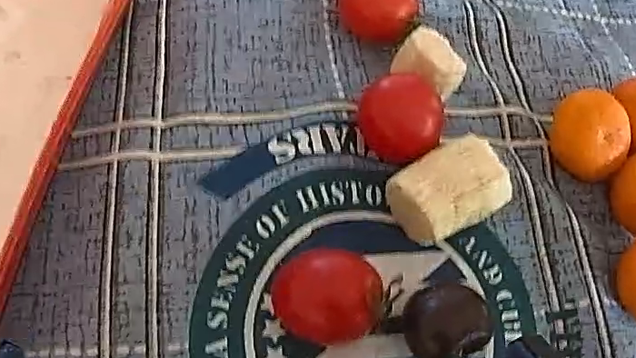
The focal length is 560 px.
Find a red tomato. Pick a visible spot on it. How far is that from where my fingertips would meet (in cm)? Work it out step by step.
Where the fingertips would meet: pixel (260, 325), depth: about 13.1 cm
Red tomato: pixel (327, 297), depth: about 15.8 cm
Ahead = object depth - fingertip depth = 15.8 - 13.1 = 2.7 cm
Right of the fingertips: about 1.9 cm
Down from the fingertips: about -0.1 cm
Total distance = sqrt(ahead^2 + right^2 + down^2) = sqrt(2.7^2 + 1.9^2 + (-0.1)^2) = 3.3 cm
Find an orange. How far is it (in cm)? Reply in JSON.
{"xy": [590, 137], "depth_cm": 18.7}
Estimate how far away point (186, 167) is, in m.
0.201
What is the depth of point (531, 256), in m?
0.190
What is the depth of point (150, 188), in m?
0.196
